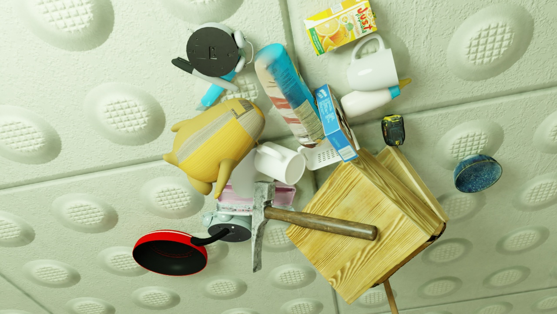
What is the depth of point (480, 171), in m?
0.967
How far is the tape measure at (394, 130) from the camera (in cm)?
88.4
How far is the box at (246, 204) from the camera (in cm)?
100.5
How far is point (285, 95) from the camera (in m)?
0.768
